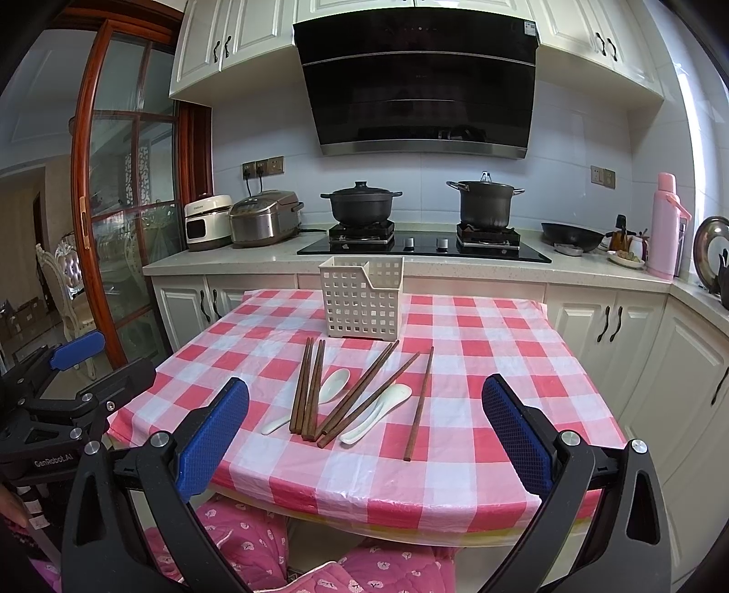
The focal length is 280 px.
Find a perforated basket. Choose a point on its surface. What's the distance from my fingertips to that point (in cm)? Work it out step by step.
Where the fingertips would meet: at (368, 379), depth ≈ 12.9 cm
Perforated basket: at (360, 287), depth ≈ 50.5 cm
Forward = object depth - fingertip depth = 50.5 - 12.9 = 37.6 cm
Right of the fingertips ≈ -1.1 cm
Down from the fingertips ≈ -6.2 cm
Total distance = sqrt(forward^2 + right^2 + down^2) = sqrt(37.6^2 + (-1.1)^2 + (-6.2)^2) = 38.1 cm
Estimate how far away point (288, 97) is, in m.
1.122
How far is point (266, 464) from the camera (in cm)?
27.5
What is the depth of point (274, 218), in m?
1.044
